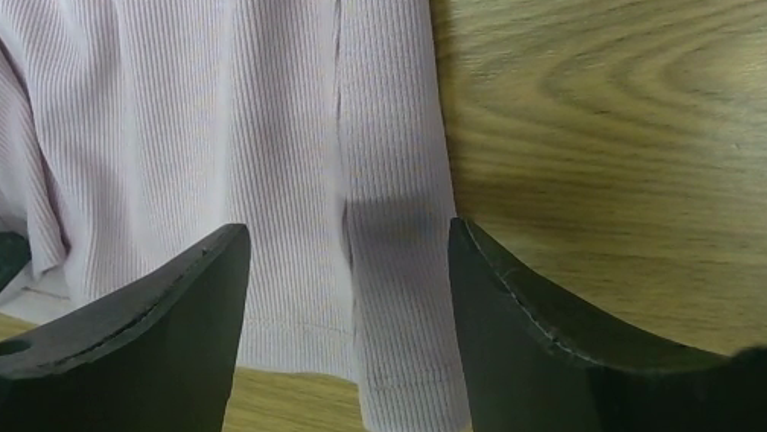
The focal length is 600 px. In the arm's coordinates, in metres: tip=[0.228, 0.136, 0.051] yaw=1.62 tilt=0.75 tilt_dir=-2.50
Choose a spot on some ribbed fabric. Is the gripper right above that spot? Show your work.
Ribbed fabric: at (154, 8)
Where the gripper would land: (369, 219)
Error right in the image ≈ -0.081 m
Error up in the image ≈ 0.054 m
Image right, in the arm's axes = (cos(yaw), sin(yaw)) = (cos(1.62), sin(1.62)) = (-0.049, 0.999)
Image up, in the arm's axes = (-sin(yaw), cos(yaw)) = (-0.999, -0.049)
Move = error right * image right + error up * image up = -0.081 * (-0.049, 0.999) + 0.054 * (-0.999, -0.049) = (-0.050, -0.084) m
New position = tip + move = (0.228, 0.136) + (-0.050, -0.084) = (0.178, 0.052) m
Length of the move = sqrt((-0.050)^2 + (-0.084)^2) = 0.098 m
Lined up (within 0.02 m)? 0.098 >= 0.02, so no
